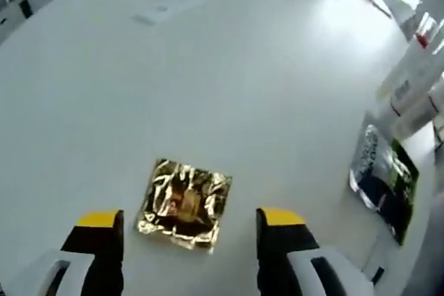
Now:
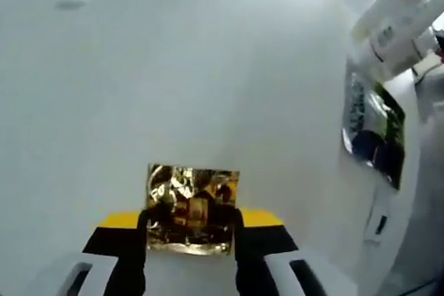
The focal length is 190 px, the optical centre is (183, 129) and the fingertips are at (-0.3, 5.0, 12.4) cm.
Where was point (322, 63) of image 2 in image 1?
[341, 112]
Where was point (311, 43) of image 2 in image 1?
[336, 94]
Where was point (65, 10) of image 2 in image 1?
[135, 23]
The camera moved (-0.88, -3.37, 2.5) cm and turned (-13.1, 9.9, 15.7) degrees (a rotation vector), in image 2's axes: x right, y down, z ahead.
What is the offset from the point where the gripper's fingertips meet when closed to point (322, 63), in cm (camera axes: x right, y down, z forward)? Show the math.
In image 1: (341, 112)
Lens distortion: too large to triangulate
Estimated depth ≈ 14.5 cm
Right of the camera ≈ 14.0 cm
Down from the camera ≈ -6.6 cm
Offset = (right, down, depth) − fingertips = (14.0, -6.6, 14.5) − (-0.3, 5.0, 12.4) = (14.3, -11.6, 2.1) cm
Would the fingertips close on that exact spot? no
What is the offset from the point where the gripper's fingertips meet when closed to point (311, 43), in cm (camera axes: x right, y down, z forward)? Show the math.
In image 1: (336, 94)
Lens distortion: too large to triangulate
Estimated depth ≈ 15.1 cm
Right of the camera ≈ 13.5 cm
Down from the camera ≈ -9.1 cm
Offset = (right, down, depth) − fingertips = (13.5, -9.1, 15.1) − (-0.3, 5.0, 12.4) = (13.8, -14.1, 2.7) cm
Would the fingertips close on that exact spot? no
